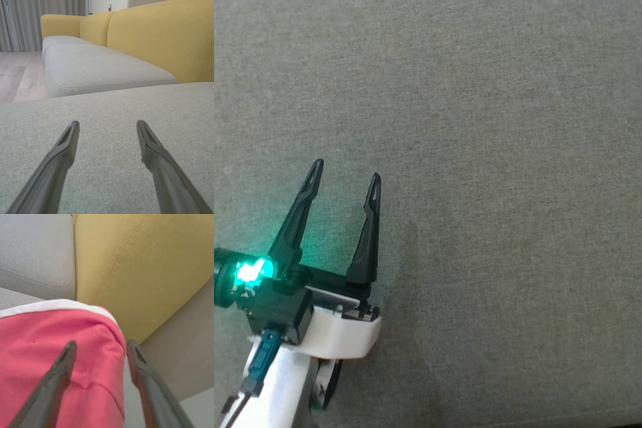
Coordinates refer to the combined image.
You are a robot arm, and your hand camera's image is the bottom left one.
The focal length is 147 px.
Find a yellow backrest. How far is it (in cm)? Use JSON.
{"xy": [140, 261], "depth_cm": 34.0}
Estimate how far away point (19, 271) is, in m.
0.379
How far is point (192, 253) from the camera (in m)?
0.337
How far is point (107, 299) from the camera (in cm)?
41.0
